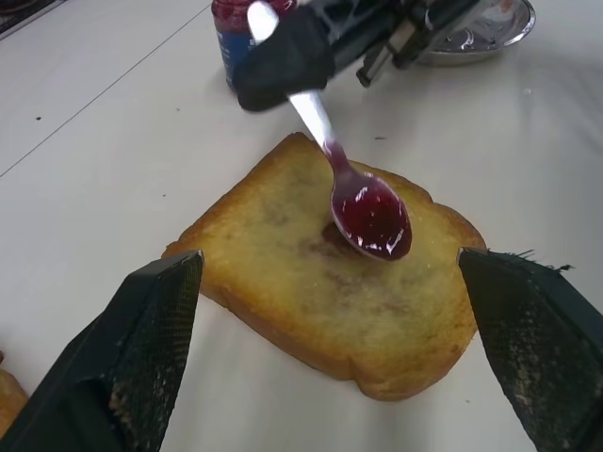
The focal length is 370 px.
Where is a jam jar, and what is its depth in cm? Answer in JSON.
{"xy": [236, 40], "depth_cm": 24.7}
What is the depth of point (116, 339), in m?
0.06
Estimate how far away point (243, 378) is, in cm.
17.4
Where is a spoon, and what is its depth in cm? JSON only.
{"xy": [367, 209], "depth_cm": 15.9}
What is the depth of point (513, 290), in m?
0.07
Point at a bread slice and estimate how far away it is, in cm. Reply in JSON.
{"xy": [388, 327], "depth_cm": 15.2}
